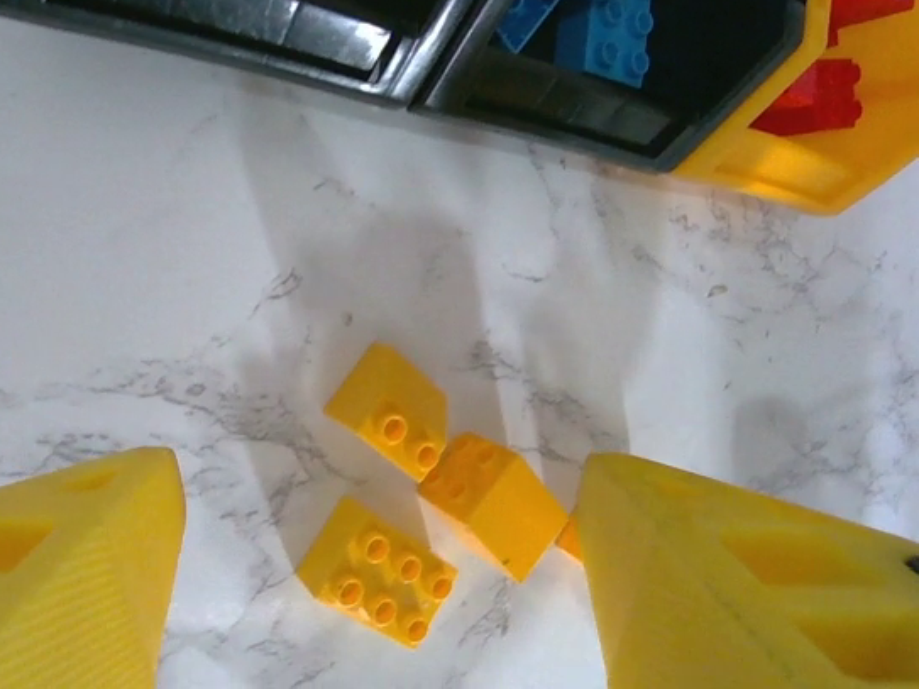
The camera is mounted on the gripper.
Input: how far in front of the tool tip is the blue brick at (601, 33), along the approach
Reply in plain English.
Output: 0.201 m from the fingertips.
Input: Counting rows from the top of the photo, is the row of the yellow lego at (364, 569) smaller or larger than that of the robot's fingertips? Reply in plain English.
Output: The row number is larger for the yellow lego at (364, 569).
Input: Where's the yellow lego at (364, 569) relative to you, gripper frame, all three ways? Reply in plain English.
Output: You'd move 0.006 m left, 0.121 m down and 0.076 m forward.
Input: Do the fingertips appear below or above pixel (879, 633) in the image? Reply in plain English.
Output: In the image, the fingertips are above pixel (879, 633).
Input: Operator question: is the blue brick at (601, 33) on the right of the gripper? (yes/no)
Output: yes
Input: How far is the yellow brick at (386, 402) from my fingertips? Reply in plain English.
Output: It's 0.116 m.
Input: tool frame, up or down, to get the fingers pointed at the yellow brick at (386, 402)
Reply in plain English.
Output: In the gripper's own frame, the vertical direction toward the yellow brick at (386, 402) is down.
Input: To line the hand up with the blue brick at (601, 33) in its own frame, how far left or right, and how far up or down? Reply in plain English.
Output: In gripper coordinates, pointing the fingers straight at the blue brick at (601, 33) calls for a shift of 0.083 m right and 0.030 m up.
